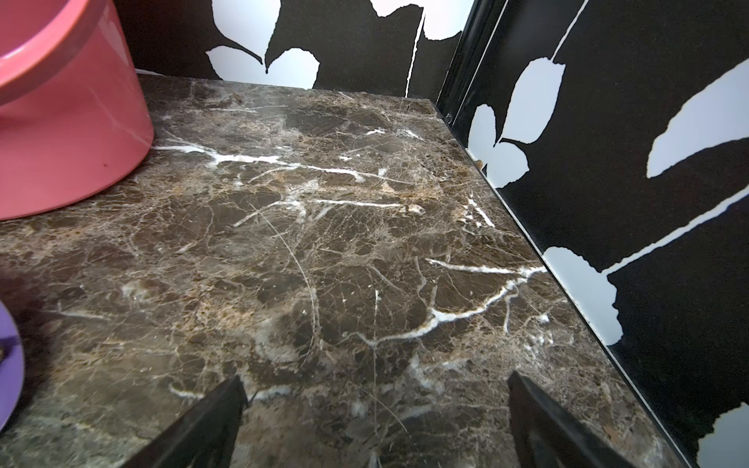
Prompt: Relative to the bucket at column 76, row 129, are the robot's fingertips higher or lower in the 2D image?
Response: Lower

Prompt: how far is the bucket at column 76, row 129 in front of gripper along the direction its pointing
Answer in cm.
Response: 10.7cm

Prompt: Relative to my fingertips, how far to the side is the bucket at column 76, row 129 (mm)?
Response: Left by 180mm

